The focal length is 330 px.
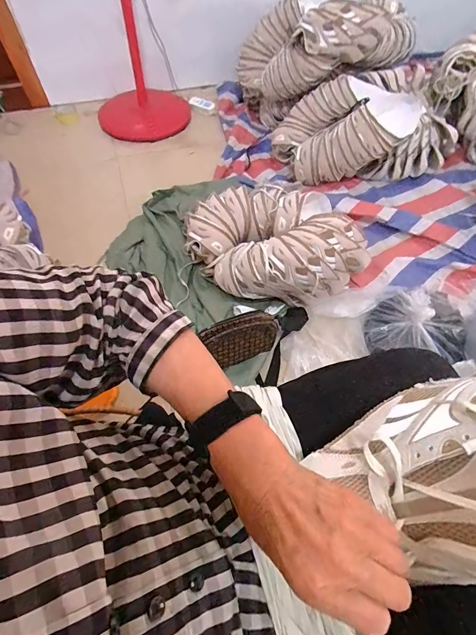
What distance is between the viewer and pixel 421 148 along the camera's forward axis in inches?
49.13

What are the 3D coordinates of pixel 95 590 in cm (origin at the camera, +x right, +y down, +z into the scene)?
(-7.1, 13.5, 16.5)

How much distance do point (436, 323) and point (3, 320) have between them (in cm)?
91.0

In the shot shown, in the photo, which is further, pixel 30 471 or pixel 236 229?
pixel 236 229

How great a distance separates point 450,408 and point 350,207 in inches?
39.65

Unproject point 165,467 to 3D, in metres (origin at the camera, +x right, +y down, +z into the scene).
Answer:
(-0.065, 0.135, 0.300)

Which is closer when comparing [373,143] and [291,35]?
[373,143]

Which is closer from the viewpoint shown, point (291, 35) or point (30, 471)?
point (30, 471)

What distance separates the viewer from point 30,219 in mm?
1178

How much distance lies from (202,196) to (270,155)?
44.0 centimetres

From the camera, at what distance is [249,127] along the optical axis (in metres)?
1.437

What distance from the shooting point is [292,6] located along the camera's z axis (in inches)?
49.65

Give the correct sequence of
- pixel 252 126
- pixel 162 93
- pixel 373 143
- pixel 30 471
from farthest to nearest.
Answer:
pixel 162 93, pixel 252 126, pixel 373 143, pixel 30 471

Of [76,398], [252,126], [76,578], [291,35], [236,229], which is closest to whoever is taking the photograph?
[76,578]

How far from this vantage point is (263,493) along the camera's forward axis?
238 mm

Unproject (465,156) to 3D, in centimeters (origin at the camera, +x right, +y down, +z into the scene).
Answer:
(92.4, -65.2, 135.7)

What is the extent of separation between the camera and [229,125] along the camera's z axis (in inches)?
56.21

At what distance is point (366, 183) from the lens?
126.3 cm

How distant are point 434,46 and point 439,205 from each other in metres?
1.635

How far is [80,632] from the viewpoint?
0.494 ft

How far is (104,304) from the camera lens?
27.5cm

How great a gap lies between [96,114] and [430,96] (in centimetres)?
161.5

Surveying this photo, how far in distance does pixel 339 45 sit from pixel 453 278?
2.960 ft
